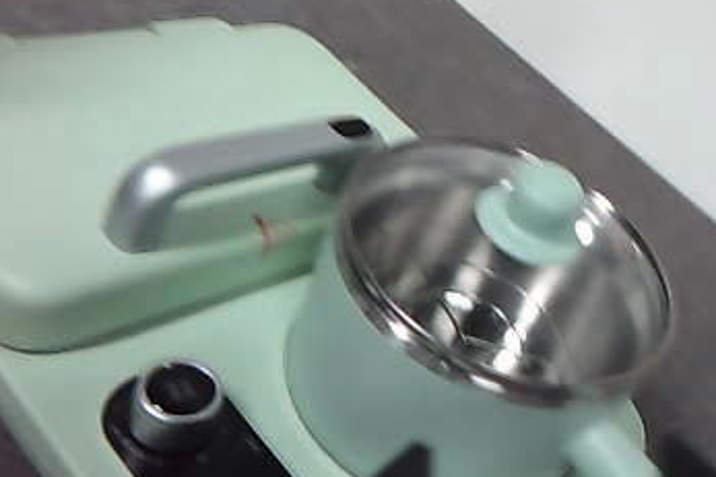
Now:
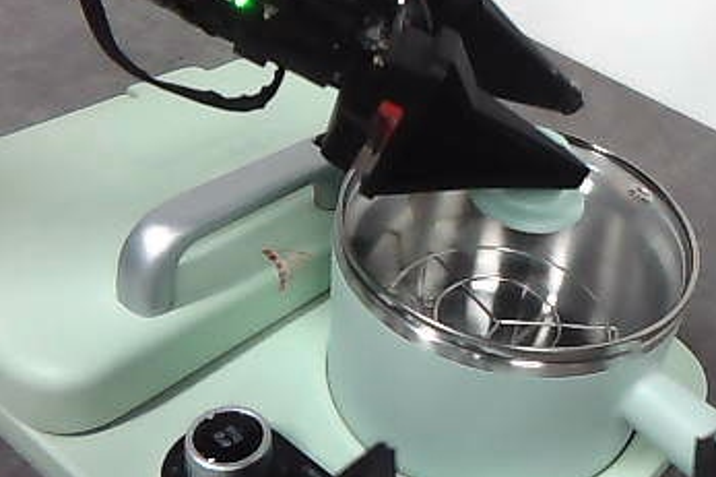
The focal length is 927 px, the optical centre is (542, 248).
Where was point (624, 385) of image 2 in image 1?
[575, 425]
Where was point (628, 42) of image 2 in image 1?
[633, 99]
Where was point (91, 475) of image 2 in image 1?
[31, 396]
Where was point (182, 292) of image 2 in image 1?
[168, 236]
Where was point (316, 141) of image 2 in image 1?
[332, 123]
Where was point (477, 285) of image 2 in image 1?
[451, 298]
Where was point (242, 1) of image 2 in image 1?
moved
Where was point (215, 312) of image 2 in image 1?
[192, 264]
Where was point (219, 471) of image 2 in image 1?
[162, 421]
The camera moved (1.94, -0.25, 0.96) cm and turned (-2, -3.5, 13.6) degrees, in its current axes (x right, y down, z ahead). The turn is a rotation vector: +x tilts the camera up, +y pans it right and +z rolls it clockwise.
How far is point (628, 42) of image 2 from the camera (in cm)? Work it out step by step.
In image 1: (633, 99)
Lens distortion: small
Without the rotation = (633, 99) rotated by (2, 3.5, -13.6) degrees = (649, 41)
Disparity in x = 649 - 628 = 21 px
Pixels from centre = 649 - 542 = 107 px
Depth = (focal length * move right - pixels from centre * move ahead) / disparity = (927 * 1.94 - 107 * 0.96) / 21 = (1798.38 - 102.72) / 21 = 1695.66 / 21 = 80.7 cm
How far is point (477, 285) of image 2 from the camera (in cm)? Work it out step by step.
In image 1: (451, 298)
Lens distortion: small
Without the rotation = (451, 298) rotated by (2, 3.5, -13.6) degrees = (518, 279)
Disparity in x = 518 - 477 = 41 px
Pixels from centre = 518 - 542 = -24 px
Depth = (focal length * move right - pixels from centre * move ahead) / disparity = (927 * 1.94 - (-24) * 0.96) / 41 = (1798.38 - (-23.04)) / 41 = 1821.42 / 41 = 44.4 cm
